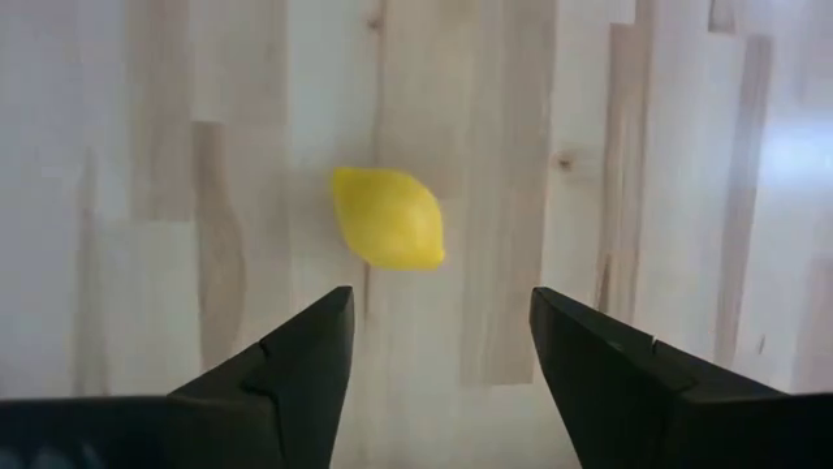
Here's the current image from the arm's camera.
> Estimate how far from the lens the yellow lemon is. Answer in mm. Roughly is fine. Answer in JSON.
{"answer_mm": 180}
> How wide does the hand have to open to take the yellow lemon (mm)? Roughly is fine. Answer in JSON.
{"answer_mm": 45}
